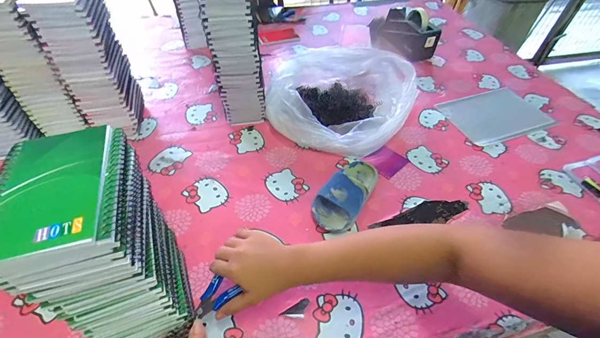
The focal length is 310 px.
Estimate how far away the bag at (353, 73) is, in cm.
72.2
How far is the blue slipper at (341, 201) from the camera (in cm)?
57.9
